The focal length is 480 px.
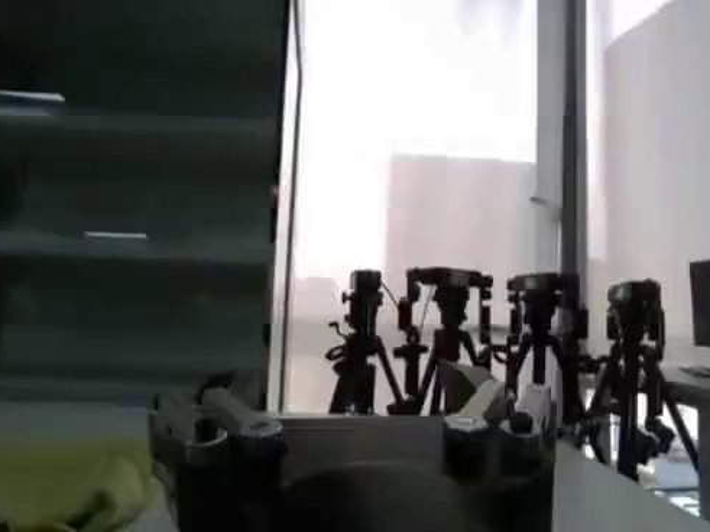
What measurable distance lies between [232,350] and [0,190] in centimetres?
90.2

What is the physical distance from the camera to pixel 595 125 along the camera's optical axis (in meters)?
1.956

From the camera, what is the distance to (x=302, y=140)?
1.782 m

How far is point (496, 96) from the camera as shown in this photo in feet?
6.344

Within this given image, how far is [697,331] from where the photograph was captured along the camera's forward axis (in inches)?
72.45

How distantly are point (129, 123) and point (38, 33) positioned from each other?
0.629 meters

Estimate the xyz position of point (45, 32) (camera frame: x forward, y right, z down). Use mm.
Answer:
(1492, -989, -744)

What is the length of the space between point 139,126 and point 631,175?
1.813 metres

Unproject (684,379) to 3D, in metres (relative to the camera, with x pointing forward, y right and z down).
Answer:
(1.480, 1.004, 0.346)

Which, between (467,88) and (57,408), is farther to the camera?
(467,88)

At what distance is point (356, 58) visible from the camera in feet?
6.112

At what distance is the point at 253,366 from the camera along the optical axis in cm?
151.7

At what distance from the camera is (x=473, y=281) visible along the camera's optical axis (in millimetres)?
1434

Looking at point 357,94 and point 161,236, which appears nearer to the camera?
point 161,236

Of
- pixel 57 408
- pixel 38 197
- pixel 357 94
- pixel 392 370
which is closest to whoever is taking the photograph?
pixel 57 408

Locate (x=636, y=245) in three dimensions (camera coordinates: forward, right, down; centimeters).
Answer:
(192.1, 110.9, -8.2)

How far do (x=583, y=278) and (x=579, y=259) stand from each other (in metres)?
0.074

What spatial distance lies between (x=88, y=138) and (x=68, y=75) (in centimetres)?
50.7

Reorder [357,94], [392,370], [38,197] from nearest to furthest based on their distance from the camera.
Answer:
[392,370] → [38,197] → [357,94]

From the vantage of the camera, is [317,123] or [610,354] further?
[317,123]

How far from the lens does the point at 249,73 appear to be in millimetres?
1681

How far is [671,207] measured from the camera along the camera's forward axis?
6.396ft

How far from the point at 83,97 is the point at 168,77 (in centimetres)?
30.0
